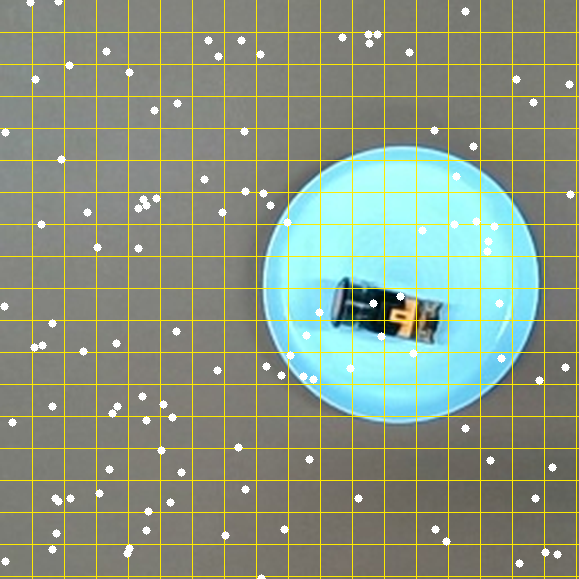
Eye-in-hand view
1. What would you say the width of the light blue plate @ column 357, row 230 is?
18.9 cm
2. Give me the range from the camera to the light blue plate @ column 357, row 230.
59.7 cm
